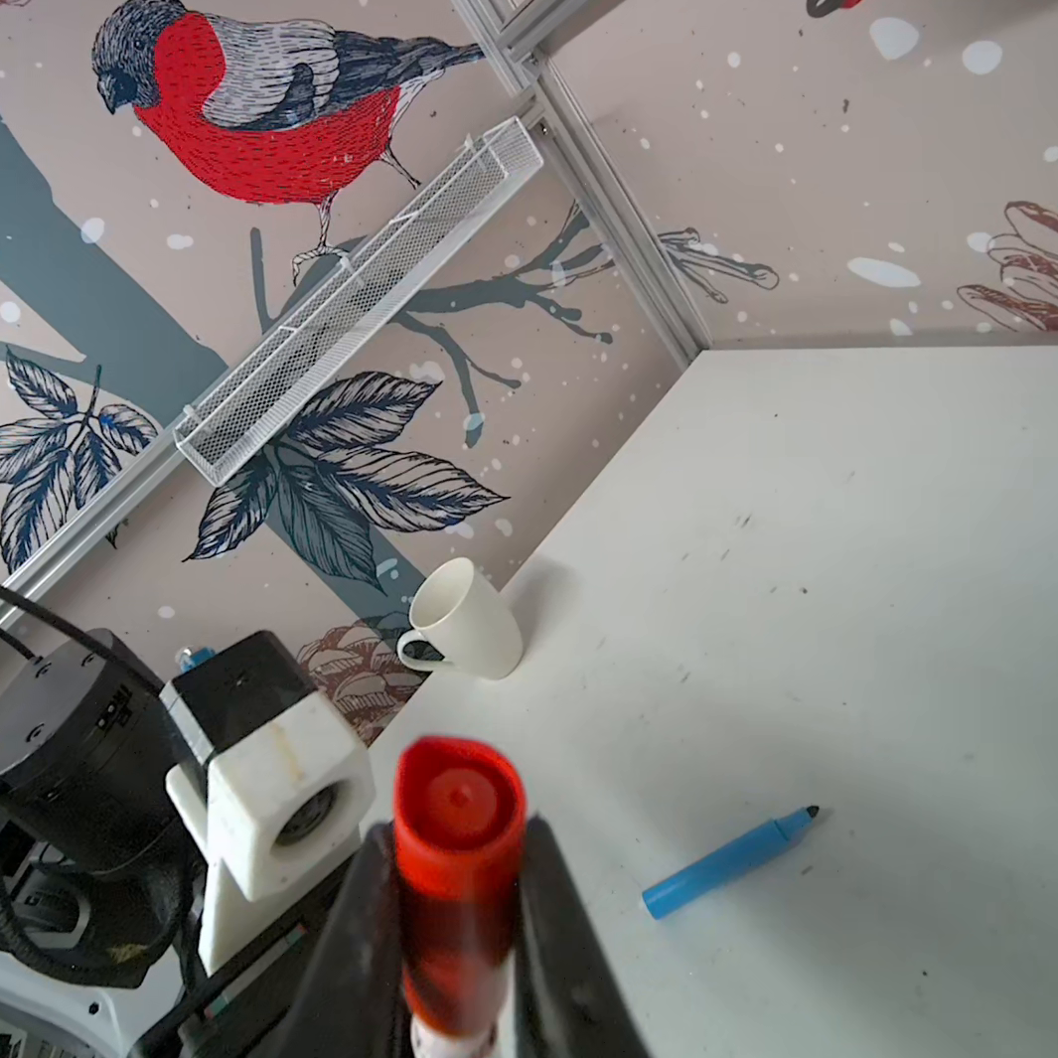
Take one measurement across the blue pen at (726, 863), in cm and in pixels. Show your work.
True size ≈ 11.7 cm
Endpoints: (647, 907), (819, 813)
Size in pixels = √((819 − 647)² + (907 − 813)²) = 196 px
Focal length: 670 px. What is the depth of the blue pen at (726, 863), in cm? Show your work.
Depth = focal length × true size / size in pixels = 670 × 11.7 / 196 = 40.0 cm
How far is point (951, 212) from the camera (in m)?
0.554
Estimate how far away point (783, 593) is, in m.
0.523
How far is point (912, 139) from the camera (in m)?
0.539
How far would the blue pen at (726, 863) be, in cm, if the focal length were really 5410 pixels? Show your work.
Depth = focal length × true size / size in pixels = 5410 × 11.7 / 196 = 322.9 cm
